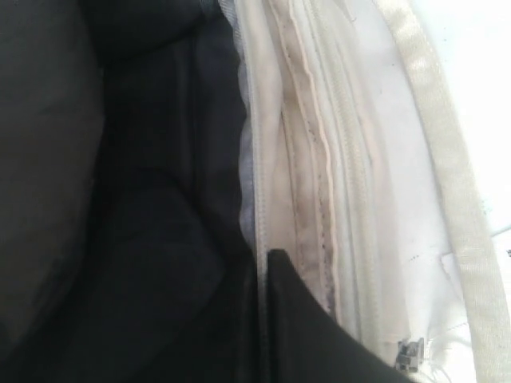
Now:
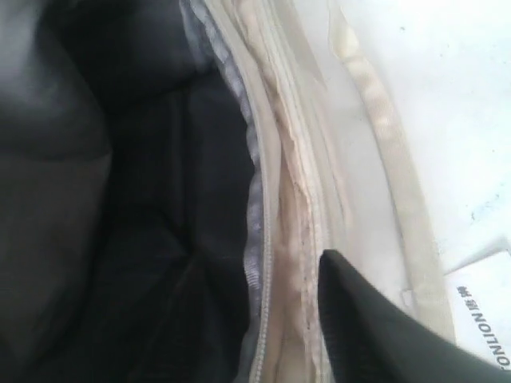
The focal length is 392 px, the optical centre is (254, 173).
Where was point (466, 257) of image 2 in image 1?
out of view
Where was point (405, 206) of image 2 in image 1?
[445, 160]
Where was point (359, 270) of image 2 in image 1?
[391, 232]
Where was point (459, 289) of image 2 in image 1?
[509, 252]
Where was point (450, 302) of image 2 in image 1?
[500, 266]
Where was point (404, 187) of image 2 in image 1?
[444, 139]
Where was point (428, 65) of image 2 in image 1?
out of view
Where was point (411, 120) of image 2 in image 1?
[453, 61]
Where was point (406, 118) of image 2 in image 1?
[447, 60]
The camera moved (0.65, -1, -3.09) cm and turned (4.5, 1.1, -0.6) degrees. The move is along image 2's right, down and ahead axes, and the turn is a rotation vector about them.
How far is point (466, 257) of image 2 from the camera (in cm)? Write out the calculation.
Same point in image 1: out of view, so can't triangulate
Depth by eye: about 24.4 cm
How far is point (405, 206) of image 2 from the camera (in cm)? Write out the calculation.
Same point in image 1: (445, 160)
Lens distortion: small
With the camera's turn undone = (445, 160) rotated by (-4.5, -1.1, 0.6) degrees = (436, 193)
Shift in x = 436 - 405 = 31 px
Pixels from centre = 436 - 254 = 182 px
Depth = (focal length * move right - pixels from centre * move ahead) / shift = (392 * 0.65 - 182 * (-3.09)) / 31 = (254.8 - (-562.38)) / 31 = 817.18 / 31 = 26.4 cm
